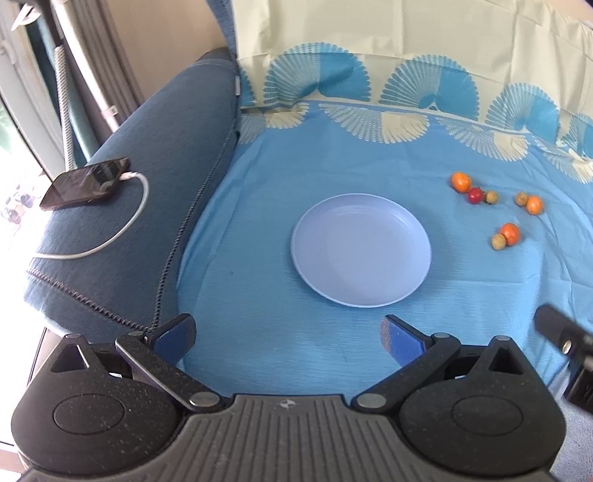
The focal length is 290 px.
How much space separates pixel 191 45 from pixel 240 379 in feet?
3.100

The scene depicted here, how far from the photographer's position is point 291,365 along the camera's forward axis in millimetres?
314

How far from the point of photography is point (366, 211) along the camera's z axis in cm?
43.5

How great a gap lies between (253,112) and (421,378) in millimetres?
690

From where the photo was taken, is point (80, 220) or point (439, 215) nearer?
point (80, 220)

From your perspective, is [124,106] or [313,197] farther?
[124,106]

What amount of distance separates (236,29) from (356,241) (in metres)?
0.574

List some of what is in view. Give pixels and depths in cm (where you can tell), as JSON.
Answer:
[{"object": "empty pale blue plate", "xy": [361, 250], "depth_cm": 40.0}, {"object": "white charging cable", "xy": [122, 230]}, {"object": "dark phone", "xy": [86, 183], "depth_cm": 29.8}, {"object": "blue sofa armrest", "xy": [149, 209]}]

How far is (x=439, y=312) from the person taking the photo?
0.333 metres

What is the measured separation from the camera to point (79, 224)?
27.0 centimetres

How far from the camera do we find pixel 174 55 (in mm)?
743

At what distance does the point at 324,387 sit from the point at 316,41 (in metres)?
0.667

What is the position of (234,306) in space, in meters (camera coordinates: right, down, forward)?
(-0.083, 0.087, 0.367)

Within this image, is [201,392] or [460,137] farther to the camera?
[460,137]

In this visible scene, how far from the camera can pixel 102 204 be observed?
11.40 inches

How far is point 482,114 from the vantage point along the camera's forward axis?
572 mm

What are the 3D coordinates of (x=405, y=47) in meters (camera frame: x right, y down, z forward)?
(0.254, -0.449, 0.510)

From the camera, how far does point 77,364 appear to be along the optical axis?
0.233 feet
